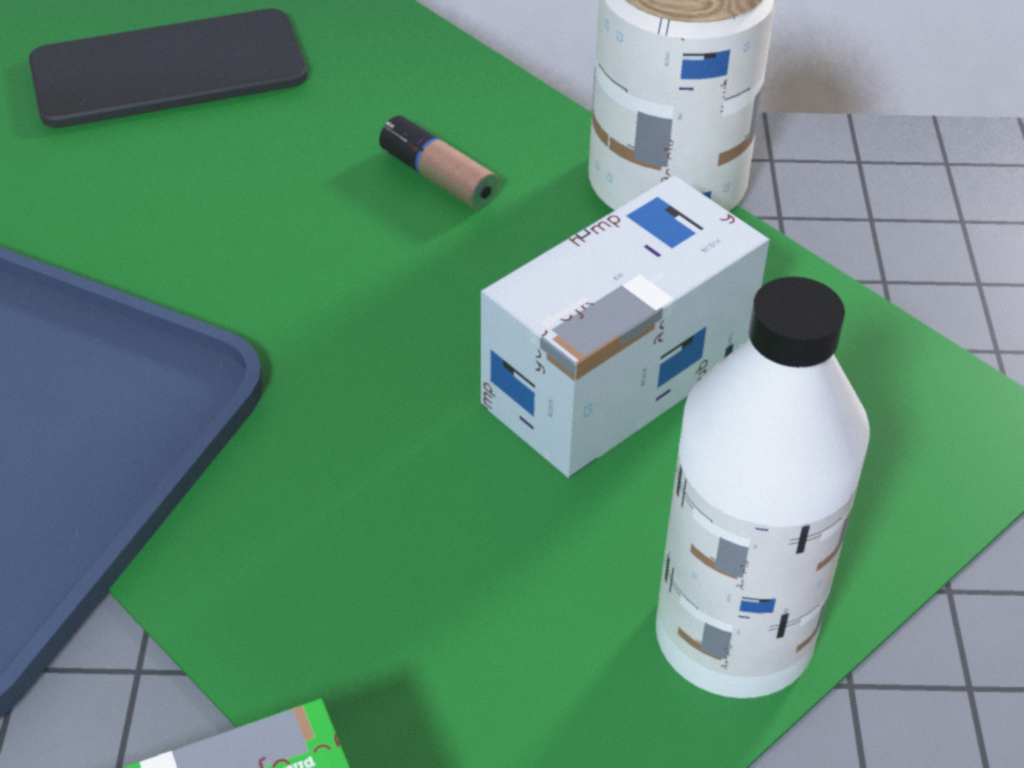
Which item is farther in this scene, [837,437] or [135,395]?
[135,395]

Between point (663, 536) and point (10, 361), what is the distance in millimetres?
318

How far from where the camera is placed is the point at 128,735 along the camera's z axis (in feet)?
2.058

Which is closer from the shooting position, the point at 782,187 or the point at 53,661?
the point at 53,661

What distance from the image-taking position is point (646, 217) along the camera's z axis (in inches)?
28.60

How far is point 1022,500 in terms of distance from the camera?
711 mm

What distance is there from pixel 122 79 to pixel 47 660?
383 mm

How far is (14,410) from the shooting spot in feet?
2.415

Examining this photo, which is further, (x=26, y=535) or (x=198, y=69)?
(x=198, y=69)

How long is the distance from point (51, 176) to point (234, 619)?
31.2cm

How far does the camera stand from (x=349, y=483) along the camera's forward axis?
0.713 metres

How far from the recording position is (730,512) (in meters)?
0.562

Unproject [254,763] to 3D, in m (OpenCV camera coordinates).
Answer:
(-0.085, 0.125, 0.530)

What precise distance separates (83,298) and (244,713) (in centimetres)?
25.2

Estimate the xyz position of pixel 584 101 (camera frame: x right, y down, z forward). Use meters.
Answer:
(0.060, -0.234, 1.329)

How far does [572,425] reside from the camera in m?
0.690

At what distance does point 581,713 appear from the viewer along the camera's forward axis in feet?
2.080
